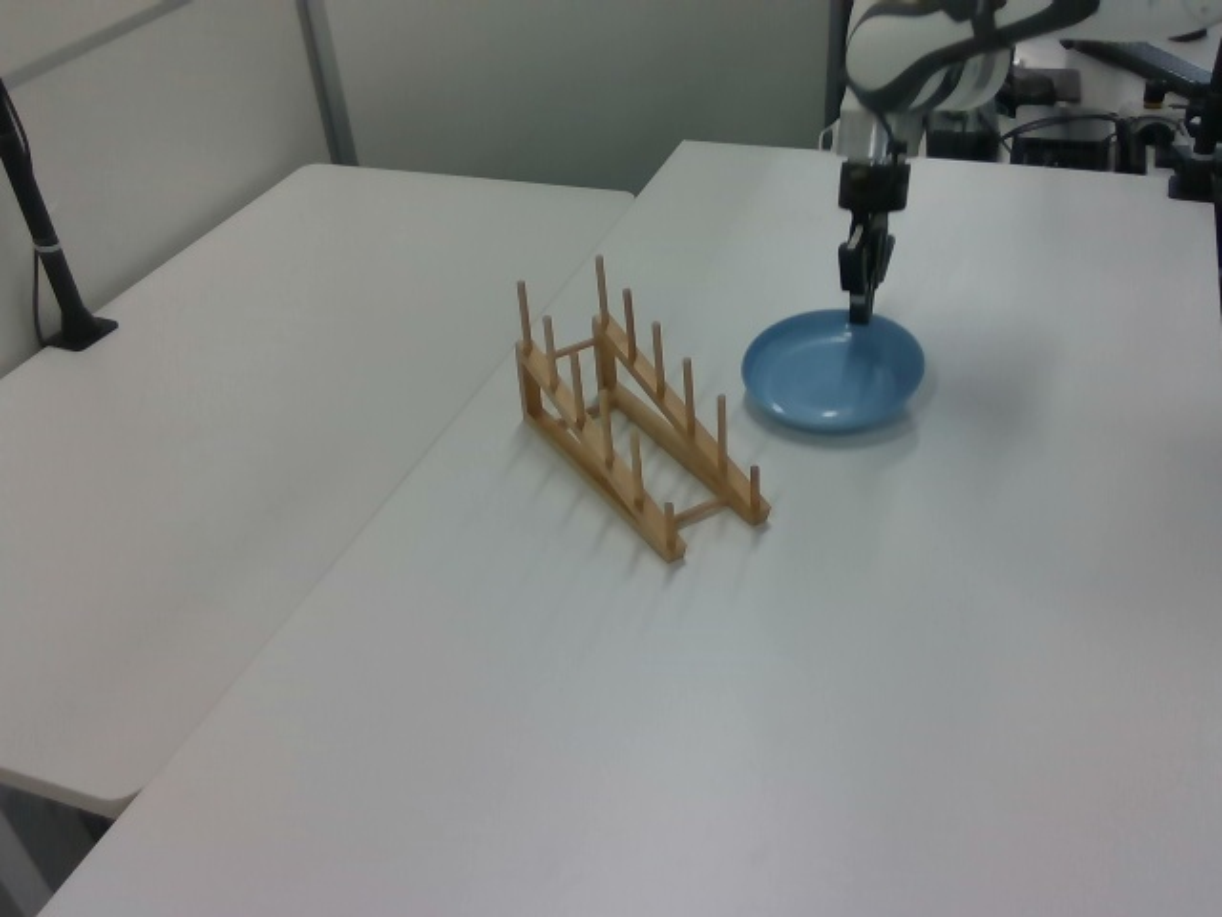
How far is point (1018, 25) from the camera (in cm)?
101.9
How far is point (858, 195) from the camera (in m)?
1.27
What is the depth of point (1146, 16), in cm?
97.9
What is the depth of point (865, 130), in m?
1.24
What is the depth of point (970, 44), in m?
1.05
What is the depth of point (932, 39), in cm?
107.3
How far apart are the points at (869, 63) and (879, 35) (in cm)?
2.7
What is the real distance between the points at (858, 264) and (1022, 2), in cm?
33.3
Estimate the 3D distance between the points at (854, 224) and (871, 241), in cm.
2.9
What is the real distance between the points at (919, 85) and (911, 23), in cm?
5.6
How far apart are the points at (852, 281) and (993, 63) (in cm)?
26.6
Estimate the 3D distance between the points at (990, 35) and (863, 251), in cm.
28.0
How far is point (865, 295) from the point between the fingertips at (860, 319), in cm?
3.5
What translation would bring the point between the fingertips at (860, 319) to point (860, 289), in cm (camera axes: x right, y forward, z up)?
-0.6, -2.8, 3.1
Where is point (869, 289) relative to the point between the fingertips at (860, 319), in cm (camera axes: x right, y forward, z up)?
0.5, -2.9, 3.1
